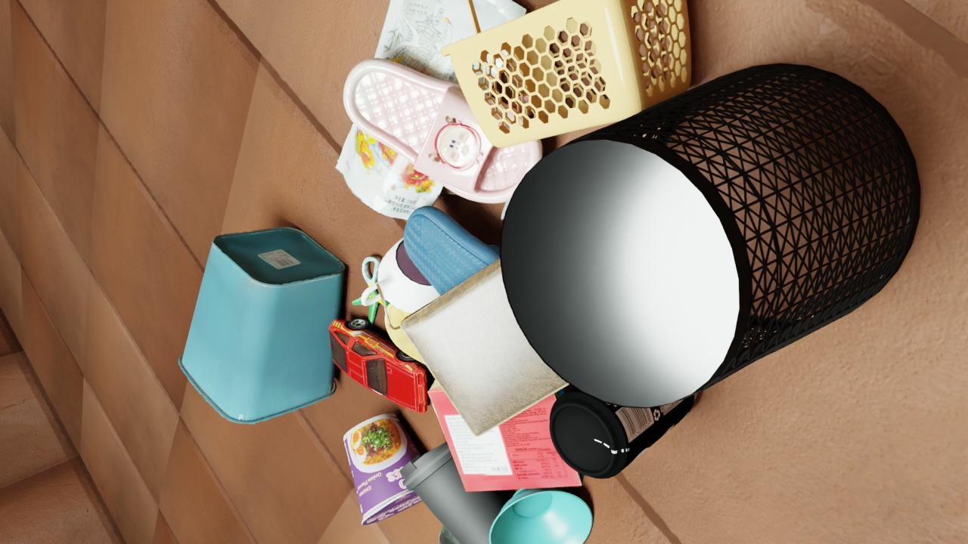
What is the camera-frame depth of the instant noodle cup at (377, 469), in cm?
98.1
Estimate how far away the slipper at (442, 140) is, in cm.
70.3
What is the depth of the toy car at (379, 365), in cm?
97.2
